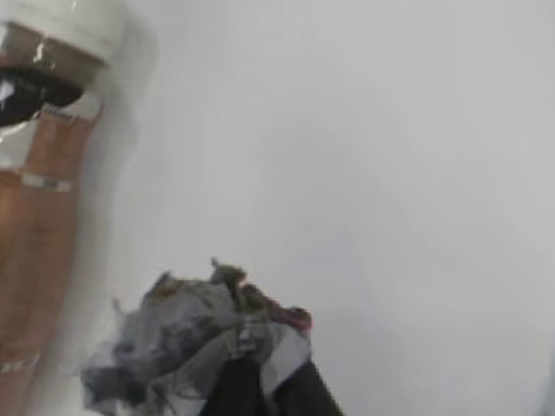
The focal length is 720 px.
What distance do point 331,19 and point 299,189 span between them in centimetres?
5.5

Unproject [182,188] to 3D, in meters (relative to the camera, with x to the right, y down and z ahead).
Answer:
(-0.032, -0.007, 0.243)

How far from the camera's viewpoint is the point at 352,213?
0.238 m

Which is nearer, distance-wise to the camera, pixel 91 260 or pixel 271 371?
pixel 271 371

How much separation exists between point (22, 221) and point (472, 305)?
144 millimetres

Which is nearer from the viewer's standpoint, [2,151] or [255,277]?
[2,151]

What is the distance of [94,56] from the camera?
0.214 metres

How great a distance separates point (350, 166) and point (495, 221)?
5.0 cm

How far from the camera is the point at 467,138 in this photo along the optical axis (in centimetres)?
23.1

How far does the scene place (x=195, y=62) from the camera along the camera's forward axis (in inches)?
9.36

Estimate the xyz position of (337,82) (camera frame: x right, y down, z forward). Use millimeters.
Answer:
(19, -40, 233)

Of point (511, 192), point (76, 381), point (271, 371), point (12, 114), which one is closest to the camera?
point (271, 371)

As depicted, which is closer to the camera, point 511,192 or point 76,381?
point 511,192

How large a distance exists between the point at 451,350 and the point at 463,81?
0.088 meters

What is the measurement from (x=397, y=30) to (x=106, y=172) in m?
0.107

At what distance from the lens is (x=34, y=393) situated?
25.6cm

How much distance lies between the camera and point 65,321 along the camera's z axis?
252mm

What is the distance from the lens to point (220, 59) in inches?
9.32

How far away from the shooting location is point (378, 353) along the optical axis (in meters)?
0.242

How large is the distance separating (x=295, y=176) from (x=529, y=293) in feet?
0.280

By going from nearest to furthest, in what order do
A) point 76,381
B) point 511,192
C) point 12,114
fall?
1. point 12,114
2. point 511,192
3. point 76,381

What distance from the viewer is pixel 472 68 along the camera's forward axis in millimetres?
228

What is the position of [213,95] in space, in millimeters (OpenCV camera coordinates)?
(-21, -37, 238)
